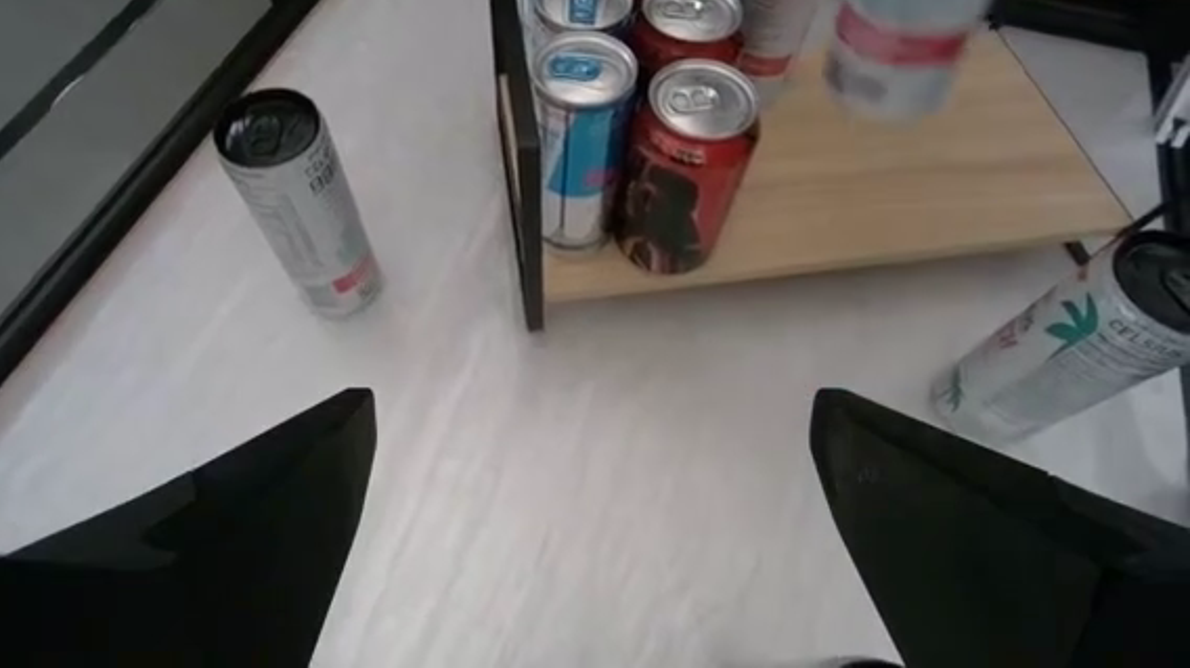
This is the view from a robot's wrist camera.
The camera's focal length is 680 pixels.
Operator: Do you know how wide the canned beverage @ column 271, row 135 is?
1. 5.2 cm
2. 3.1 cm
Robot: 1. 5.2 cm
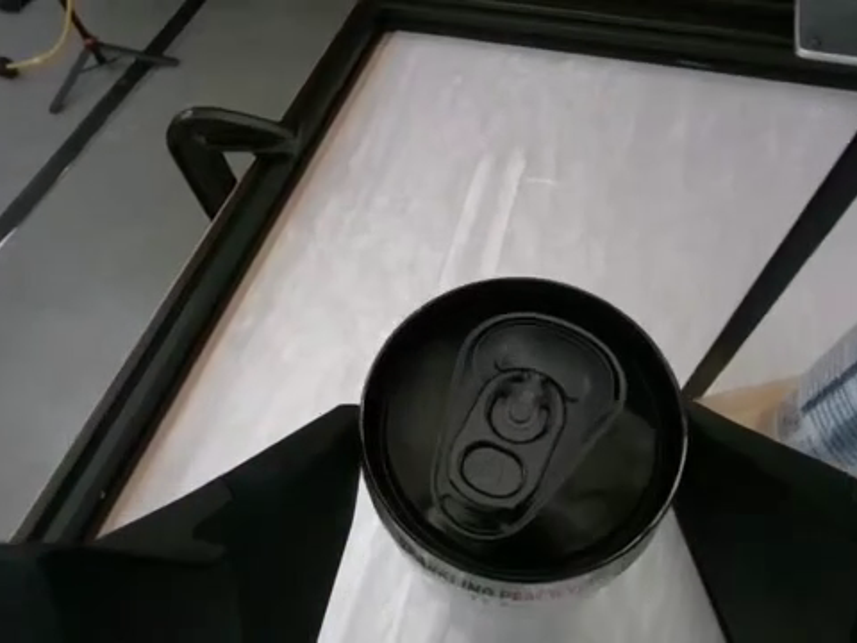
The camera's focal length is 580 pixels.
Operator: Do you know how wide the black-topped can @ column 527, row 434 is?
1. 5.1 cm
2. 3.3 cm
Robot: 1. 5.1 cm
